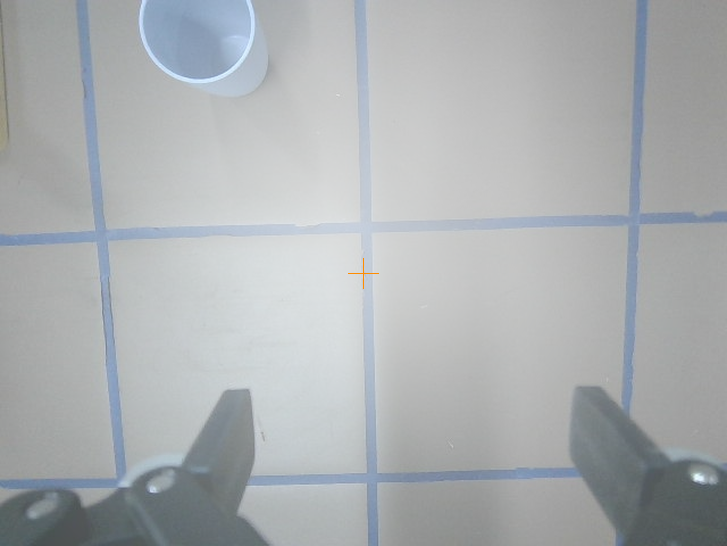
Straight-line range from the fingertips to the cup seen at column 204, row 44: 0.40 m.
